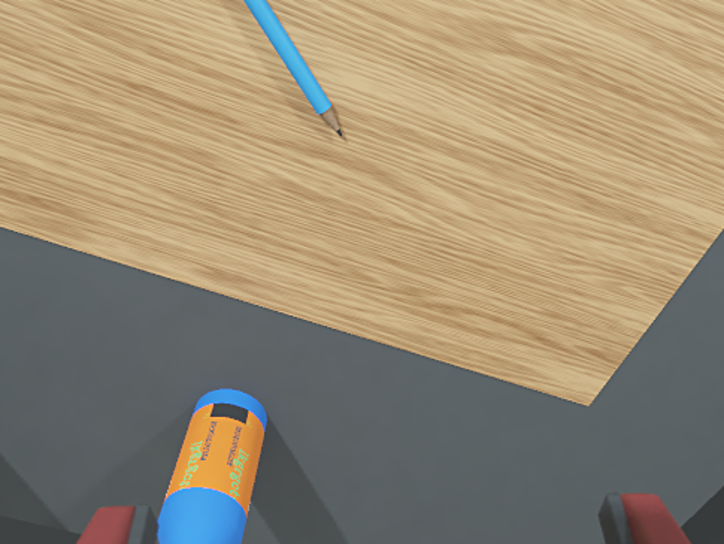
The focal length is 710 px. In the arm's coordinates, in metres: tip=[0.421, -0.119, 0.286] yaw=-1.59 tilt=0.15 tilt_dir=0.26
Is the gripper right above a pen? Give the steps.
Pen: at (293, 60)
Going straight down, the gripper lands at: (392, 38)
Error right in the image ~ -0.051 m
Error up in the image ~ -0.008 m
Image right, in the arm's axes = (cos(yaw), sin(yaw)) = (cos(-1.59), sin(-1.59)) = (-0.019, -1.000)
Image up, in the arm's axes = (-sin(yaw), cos(yaw)) = (1.000, -0.019)
Move = error right * image right + error up * image up = -0.051 * (-0.019, -1.000) + (-0.008) * (1.000, -0.019) = (-0.007, 0.051) m
Goal = tip + move = (0.421, -0.119) + (-0.007, 0.051) = (0.414, -0.068) m
Length of the move = sqrt((-0.007)**2 + 0.051**2) = 0.051 m
Lined up (within 0.02 m)? 0.051 >= 0.02, so no
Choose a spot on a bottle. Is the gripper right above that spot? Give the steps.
Bottle: at (208, 496)
Going straight down, the gripper lands at: (392, 38)
Error right in the image ~ -0.114 m
Error up in the image ~ -0.244 m
Image right, in the arm's axes = (cos(yaw), sin(yaw)) = (cos(-1.59), sin(-1.59)) = (-0.019, -1.000)
Image up, in the arm's axes = (-sin(yaw), cos(yaw)) = (1.000, -0.019)
Move = error right * image right + error up * image up = -0.114 * (-0.019, -1.000) + (-0.244) * (1.000, -0.019) = (-0.242, 0.119) m
Goal = tip + move = (0.421, -0.119) + (-0.242, 0.119) = (0.179, 0.000) m
Length of the move = sqrt((-0.242)**2 + 0.119**2) = 0.270 m
Lined up (within 0.02 m)? 0.270 >= 0.02, so no
